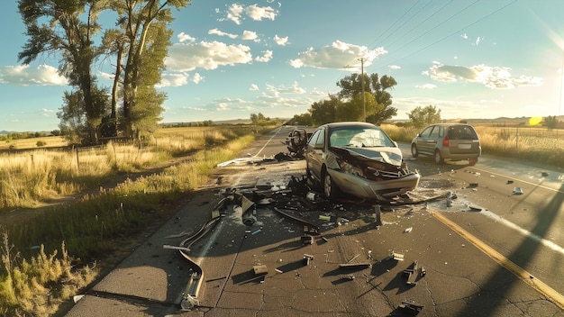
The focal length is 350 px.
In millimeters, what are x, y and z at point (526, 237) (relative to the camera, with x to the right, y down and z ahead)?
(3760, 1212, 5402)

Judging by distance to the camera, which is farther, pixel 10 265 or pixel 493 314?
pixel 10 265

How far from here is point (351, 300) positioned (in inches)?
144

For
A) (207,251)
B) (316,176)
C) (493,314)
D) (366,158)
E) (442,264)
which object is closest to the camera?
(493,314)

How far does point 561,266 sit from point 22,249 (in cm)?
778

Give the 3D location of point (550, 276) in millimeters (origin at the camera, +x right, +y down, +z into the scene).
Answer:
(3053, 1350, 4004)

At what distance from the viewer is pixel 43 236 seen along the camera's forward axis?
6527mm

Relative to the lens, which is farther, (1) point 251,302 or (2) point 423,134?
(2) point 423,134

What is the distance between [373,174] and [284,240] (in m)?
2.58

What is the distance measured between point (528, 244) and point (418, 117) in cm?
5711

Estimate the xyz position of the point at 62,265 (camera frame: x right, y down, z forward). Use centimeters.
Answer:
(-309, 151, 496)

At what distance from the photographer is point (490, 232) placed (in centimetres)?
568

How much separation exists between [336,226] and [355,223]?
379mm

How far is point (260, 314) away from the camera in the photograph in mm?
3422

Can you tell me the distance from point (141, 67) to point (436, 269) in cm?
3337

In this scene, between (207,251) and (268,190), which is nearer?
(207,251)

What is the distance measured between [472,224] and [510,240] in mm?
858

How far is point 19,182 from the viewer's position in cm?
1189

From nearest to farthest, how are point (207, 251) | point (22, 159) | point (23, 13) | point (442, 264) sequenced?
point (442, 264) < point (207, 251) < point (22, 159) < point (23, 13)

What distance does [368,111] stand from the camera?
208 feet

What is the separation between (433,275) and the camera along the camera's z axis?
4176mm

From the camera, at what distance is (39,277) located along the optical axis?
4.45 m

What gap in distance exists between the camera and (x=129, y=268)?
4.77m
